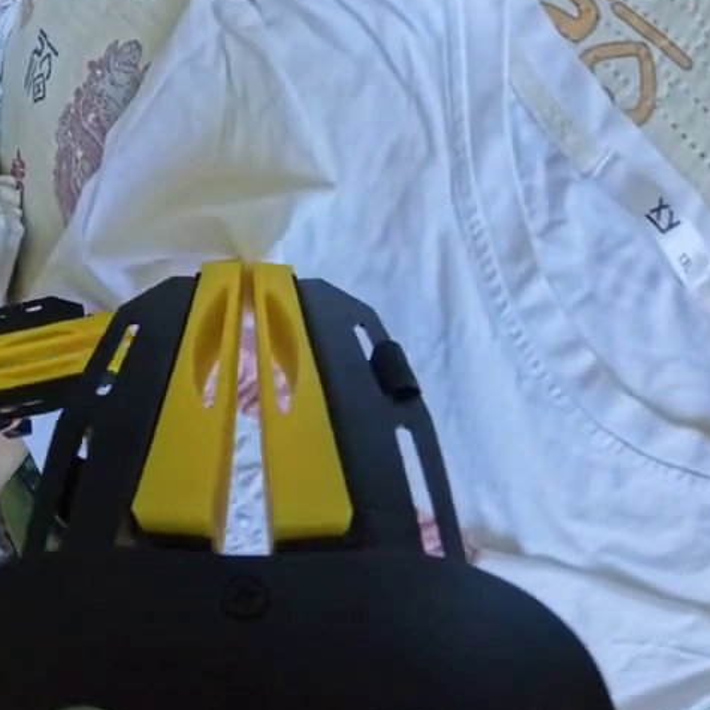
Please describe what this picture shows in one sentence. A black gripper with yellow fingers is positioned over a white shirt spread on a patterned fabric surface, with part of another black and yellow gripper visible at the left.
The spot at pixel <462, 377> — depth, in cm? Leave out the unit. 13.8
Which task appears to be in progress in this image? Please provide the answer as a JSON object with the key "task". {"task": "handling a garment laid on a patterned fabric surface, possibly to fold or straighten it"}
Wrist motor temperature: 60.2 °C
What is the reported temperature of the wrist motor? 60.2 °C
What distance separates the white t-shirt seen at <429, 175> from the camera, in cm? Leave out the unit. 12.5
